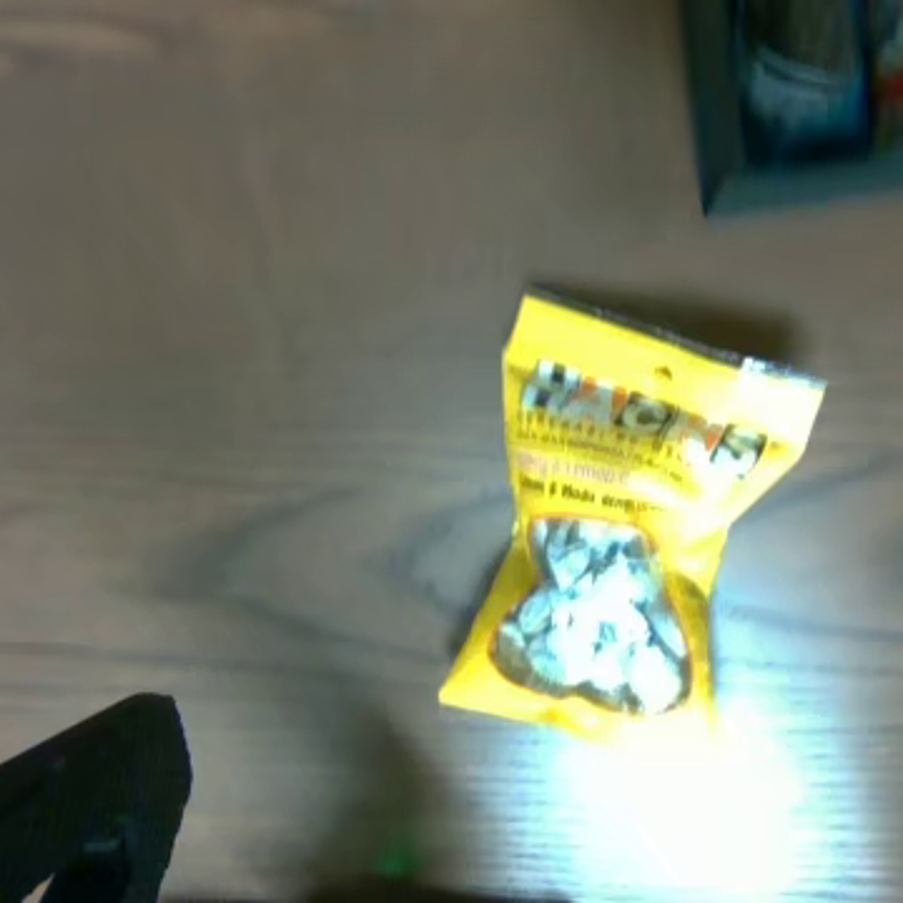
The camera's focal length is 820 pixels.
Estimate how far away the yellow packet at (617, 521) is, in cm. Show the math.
Actual size ≈ 15.2 cm
Edges: (555, 724), (675, 336)
Size in the image = √((675 − 555)² + (724 − 336)²) = 406 px
Distance from the camera = focal length × actual size / size in the image = 820 × 15.2 / 406 = 30.7 cm
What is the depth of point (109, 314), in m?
0.334
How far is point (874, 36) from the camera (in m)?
0.268
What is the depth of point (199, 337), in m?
0.332
